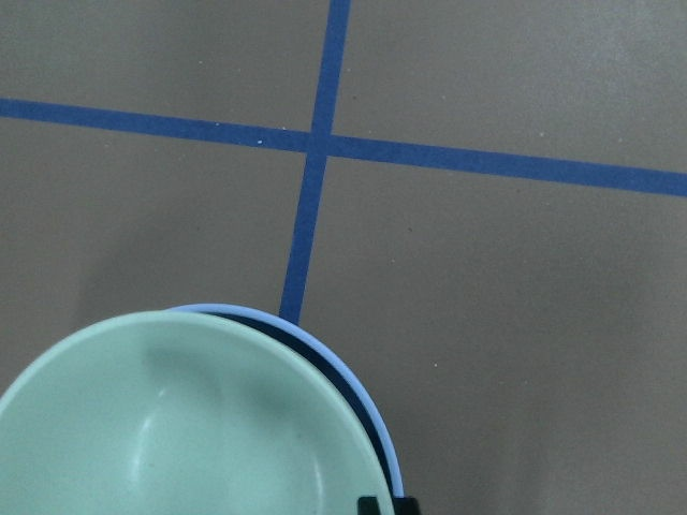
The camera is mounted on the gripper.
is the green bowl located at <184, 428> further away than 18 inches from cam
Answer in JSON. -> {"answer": false}
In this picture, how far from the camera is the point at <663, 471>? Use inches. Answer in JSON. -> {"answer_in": 7.9}
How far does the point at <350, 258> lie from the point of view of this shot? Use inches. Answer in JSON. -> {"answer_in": 8.9}
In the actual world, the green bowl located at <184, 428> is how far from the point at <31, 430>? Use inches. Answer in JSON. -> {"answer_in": 2.1}
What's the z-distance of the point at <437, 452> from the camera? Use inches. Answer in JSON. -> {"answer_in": 8.4}
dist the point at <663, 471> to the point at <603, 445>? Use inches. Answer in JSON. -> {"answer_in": 1.0}
